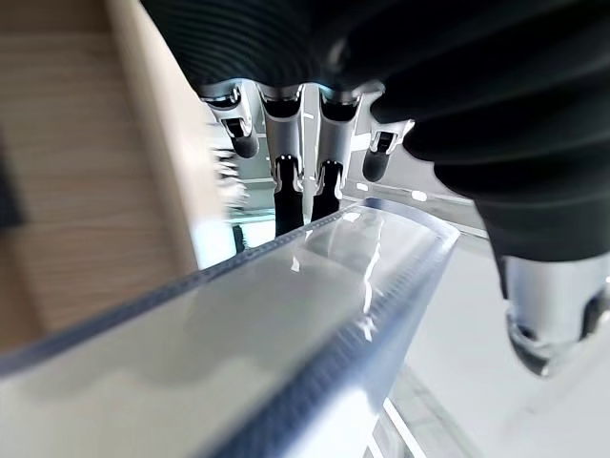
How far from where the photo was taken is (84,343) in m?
0.086

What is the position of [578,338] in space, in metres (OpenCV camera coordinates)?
(0.098, 0.034, 0.110)

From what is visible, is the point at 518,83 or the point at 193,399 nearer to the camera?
the point at 518,83

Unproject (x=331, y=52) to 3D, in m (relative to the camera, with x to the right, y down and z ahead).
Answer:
(0.003, -0.033, 0.051)

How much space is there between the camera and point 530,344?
4.62 inches

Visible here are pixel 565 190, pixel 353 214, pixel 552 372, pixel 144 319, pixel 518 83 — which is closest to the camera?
pixel 518 83

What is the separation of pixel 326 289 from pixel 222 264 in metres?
0.051

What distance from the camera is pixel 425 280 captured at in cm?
10.9

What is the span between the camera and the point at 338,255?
124 millimetres

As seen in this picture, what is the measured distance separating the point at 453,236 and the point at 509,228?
8.5 centimetres

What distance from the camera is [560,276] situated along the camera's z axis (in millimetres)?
91

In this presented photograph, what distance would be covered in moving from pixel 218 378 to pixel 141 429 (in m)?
0.020

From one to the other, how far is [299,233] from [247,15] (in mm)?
97

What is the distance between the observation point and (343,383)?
0.064 meters

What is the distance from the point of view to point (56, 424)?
0.069 m

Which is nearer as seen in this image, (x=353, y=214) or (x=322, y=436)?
(x=322, y=436)

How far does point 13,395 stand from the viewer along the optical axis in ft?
0.237

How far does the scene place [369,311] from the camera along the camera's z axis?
89 mm

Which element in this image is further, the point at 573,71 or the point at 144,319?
the point at 144,319

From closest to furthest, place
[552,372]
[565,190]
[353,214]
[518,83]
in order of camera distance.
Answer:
1. [518,83]
2. [565,190]
3. [552,372]
4. [353,214]

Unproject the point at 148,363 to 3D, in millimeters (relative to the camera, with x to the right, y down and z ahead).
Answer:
(-47, 34, 85)

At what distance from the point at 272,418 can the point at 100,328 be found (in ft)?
0.215
